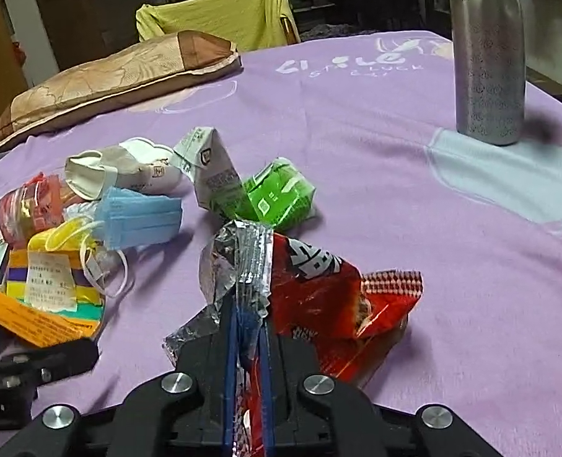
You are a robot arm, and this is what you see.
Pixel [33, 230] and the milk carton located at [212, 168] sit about 6.5 inches from each other.
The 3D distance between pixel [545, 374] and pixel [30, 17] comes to 117.5 inches.
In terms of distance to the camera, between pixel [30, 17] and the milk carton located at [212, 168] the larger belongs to pixel [30, 17].
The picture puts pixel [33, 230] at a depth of 10.4 inches.
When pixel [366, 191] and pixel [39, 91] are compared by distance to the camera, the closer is pixel [366, 191].
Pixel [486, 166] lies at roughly 10.8 inches from the camera.
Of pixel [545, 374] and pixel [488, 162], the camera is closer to pixel [545, 374].
